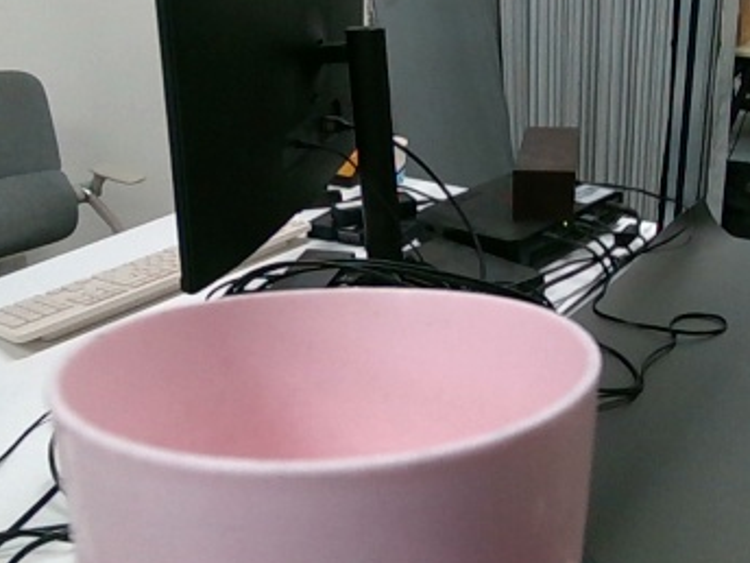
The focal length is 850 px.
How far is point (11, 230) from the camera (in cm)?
197.0
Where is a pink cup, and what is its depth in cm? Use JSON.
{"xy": [328, 485], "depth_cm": 7.9}
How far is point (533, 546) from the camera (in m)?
0.09
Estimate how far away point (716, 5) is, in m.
1.07
